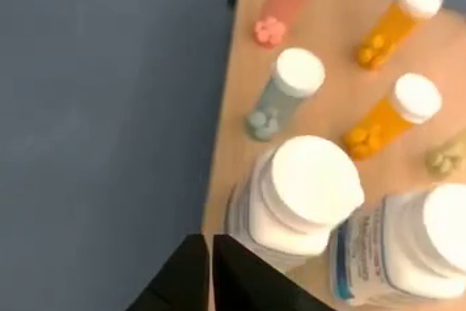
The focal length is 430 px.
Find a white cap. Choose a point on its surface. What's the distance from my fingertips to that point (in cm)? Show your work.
Where the fingertips would meet: at (218, 257), depth ≈ 10.9 cm
White cap: at (299, 67), depth ≈ 21.7 cm
Forward = object depth − fingertip depth = 21.7 − 10.9 = 10.8 cm
Right of the fingertips ≈ 5.1 cm
Down from the fingertips ≈ -7.8 cm
Straight-line distance = √(forward² + right² + down²) = √(10.8² + 5.1² + (-7.8)²) = 14.3 cm
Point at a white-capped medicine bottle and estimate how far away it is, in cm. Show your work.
Location: (423, 242)
Opposite edges: (407, 193), (429, 300)
Span in pixels = √((429 − 407)² + (300 − 193)²) = 109 px
Actual span ≈ 4.8 cm
Distance from the camera = focal length × actual span / span in pixels = 430 × 4.8 / 109 = 18.9 cm
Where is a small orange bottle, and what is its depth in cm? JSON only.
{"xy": [278, 17], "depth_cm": 28.1}
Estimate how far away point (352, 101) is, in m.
0.290
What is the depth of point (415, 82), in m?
0.225
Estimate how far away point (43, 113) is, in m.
0.303
